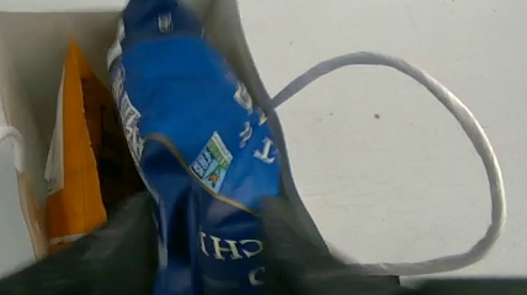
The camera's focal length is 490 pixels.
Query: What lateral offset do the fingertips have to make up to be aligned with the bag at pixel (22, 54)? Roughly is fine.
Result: left by 8 cm
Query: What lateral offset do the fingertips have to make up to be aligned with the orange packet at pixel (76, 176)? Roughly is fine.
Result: left by 6 cm
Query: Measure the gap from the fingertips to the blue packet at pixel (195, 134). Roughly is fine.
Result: roughly 2 cm
